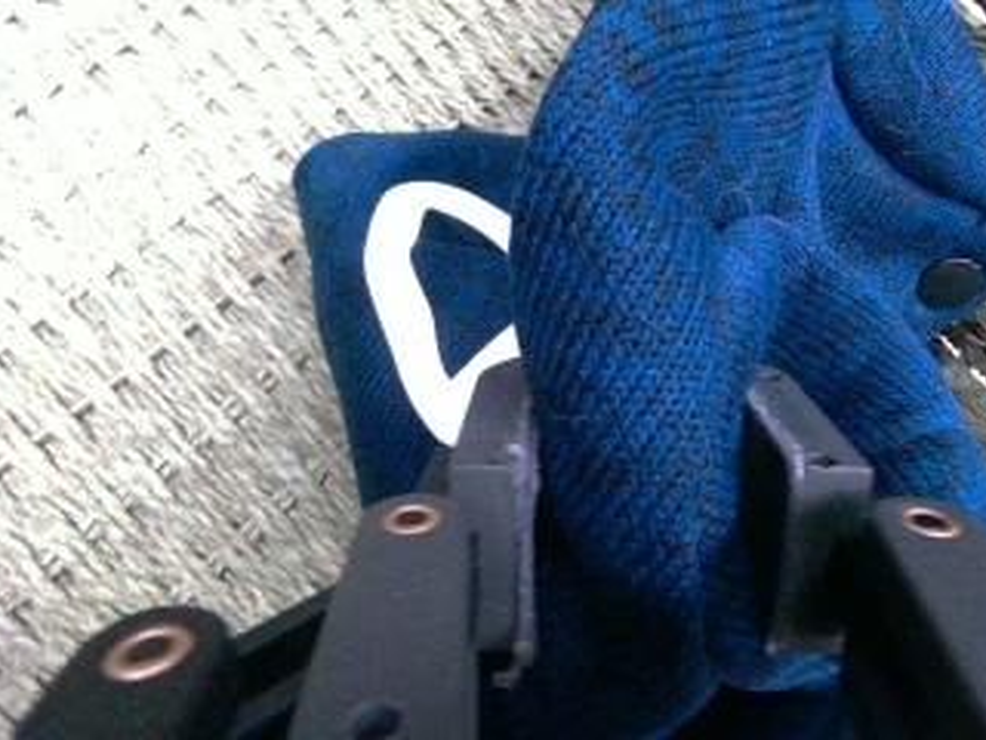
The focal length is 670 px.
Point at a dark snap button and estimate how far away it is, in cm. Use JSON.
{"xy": [953, 282], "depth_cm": 13.2}
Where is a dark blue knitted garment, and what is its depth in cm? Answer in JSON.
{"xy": [768, 158], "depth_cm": 9.8}
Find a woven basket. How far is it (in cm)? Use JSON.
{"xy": [137, 479], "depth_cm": 16.5}
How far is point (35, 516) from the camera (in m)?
0.160
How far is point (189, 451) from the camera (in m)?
0.168
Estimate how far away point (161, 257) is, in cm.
17.5
